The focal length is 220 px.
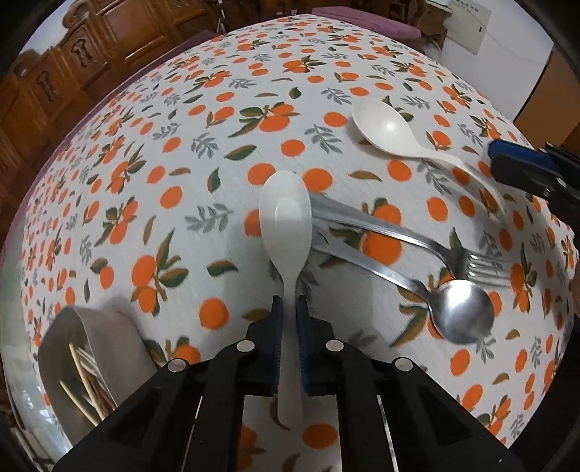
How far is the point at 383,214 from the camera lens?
14.3cm

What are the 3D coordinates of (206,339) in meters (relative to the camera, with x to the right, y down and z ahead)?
(-0.054, 0.059, 0.128)

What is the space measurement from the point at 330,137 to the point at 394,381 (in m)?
0.175

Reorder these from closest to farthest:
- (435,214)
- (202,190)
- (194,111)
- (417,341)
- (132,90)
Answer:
(417,341) → (435,214) → (202,190) → (194,111) → (132,90)

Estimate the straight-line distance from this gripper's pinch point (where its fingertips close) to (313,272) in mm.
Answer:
25

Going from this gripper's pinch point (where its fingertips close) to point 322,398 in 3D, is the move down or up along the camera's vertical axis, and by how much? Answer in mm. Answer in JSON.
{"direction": "down", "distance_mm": 56}

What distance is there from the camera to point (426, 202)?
14.3 centimetres

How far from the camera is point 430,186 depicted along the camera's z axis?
147 millimetres

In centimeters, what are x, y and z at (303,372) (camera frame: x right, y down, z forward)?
(0.5, 4.4, 6.9)

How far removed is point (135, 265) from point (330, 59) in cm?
33.1

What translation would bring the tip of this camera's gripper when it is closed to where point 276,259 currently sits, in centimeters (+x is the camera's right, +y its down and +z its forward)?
(-0.7, -2.7, 0.4)

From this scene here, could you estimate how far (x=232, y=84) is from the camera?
0.212m

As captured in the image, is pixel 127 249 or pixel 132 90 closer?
pixel 127 249

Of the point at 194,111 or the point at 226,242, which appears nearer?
the point at 226,242

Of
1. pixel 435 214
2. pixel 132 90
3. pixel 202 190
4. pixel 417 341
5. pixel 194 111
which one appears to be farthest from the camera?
pixel 132 90

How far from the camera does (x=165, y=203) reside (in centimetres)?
16.3

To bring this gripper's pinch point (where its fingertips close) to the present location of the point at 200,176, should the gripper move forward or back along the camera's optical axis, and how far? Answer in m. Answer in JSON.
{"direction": "forward", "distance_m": 0.037}

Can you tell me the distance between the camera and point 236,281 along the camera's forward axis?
138 mm

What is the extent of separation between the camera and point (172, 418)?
4.3 centimetres

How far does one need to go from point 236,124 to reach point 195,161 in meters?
0.053

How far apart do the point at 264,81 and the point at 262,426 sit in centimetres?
32.2

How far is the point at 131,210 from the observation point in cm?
16.6

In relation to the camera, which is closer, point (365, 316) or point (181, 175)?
point (365, 316)

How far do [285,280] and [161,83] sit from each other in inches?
14.84

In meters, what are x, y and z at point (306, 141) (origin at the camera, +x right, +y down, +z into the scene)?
(0.014, -0.086, 0.169)

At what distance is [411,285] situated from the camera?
0.126 meters

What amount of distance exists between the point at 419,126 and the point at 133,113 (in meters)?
0.375
